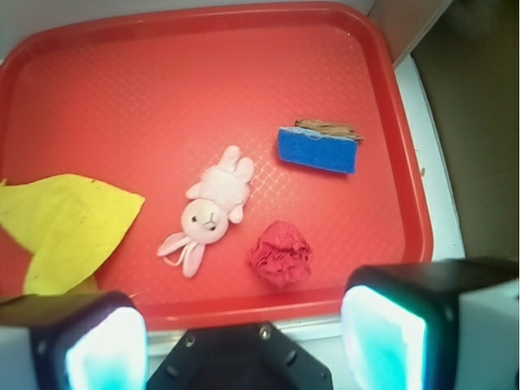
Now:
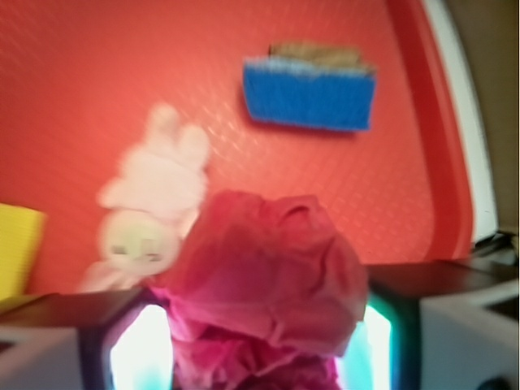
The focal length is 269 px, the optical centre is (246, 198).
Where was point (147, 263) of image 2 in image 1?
[207, 230]
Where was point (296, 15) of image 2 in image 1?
[315, 103]
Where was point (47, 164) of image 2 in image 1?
[156, 172]
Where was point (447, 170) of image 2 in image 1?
[411, 206]
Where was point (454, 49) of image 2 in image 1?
[428, 127]
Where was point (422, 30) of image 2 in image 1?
[396, 115]
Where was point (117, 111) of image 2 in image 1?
[202, 147]
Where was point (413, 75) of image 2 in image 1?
[390, 143]
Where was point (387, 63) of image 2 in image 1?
[373, 135]
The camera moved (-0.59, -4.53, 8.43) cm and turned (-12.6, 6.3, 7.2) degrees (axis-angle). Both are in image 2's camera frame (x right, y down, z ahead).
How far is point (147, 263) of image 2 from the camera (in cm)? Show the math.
In image 1: (207, 230)
Lens distortion: small
Without the rotation = (207, 230) rotated by (12.6, -6.3, -7.2) degrees = (177, 177)
Disparity in y = 177 - 263 = -86 px
Pixels from centre = 177 - 198 = -21 px
Depth = (focal length · move down - pixels from centre · move ahead) / disparity = (269 · (-4.53) - (-21) · 8.43) / (-86) = (-1218.57 - (-177.03)) / (-86) = -1041.54 / (-86) = 12.1 cm
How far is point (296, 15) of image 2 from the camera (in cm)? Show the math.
In image 1: (315, 103)
Lens distortion: too large to triangulate
Estimated depth ≈ 15.3 cm
